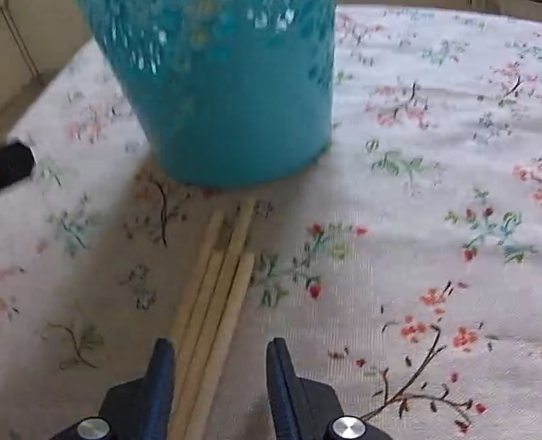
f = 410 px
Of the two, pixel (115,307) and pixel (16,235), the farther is pixel (16,235).
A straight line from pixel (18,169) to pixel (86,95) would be 179 mm long.
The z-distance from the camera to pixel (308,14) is 145 mm.
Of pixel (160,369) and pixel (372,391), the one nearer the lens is pixel (160,369).
